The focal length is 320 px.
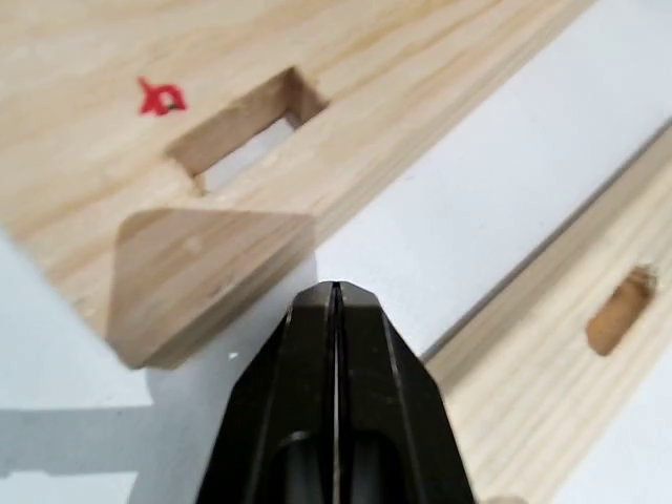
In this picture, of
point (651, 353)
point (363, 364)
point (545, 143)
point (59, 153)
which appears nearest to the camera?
point (363, 364)

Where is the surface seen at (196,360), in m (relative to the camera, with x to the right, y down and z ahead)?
(-0.045, 0.029, 0.103)

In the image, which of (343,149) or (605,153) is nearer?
(343,149)

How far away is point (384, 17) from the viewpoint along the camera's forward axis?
11.3cm

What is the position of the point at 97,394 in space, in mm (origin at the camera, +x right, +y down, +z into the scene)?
(-72, 37, 96)

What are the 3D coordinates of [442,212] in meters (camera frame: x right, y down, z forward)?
(0.044, -0.023, 0.130)

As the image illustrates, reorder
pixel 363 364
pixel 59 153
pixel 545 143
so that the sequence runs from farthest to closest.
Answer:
pixel 545 143
pixel 59 153
pixel 363 364

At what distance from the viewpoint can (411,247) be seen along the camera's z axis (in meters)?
0.124

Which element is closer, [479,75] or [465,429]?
[465,429]

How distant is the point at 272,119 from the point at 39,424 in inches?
4.80

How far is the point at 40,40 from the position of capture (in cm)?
9.1

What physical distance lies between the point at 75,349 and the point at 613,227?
0.617 feet

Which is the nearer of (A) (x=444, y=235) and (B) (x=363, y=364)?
(B) (x=363, y=364)

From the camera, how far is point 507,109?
0.482ft

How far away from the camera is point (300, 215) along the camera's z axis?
9.4 centimetres

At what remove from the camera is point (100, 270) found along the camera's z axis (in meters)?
0.080

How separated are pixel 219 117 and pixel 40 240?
5.9 cm

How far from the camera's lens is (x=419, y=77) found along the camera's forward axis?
0.111 metres

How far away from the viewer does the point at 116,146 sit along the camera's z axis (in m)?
0.088

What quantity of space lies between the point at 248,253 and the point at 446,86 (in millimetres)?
91

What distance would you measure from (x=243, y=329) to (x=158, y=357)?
2.8 cm

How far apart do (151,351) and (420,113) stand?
0.355ft

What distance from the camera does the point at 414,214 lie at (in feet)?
0.419
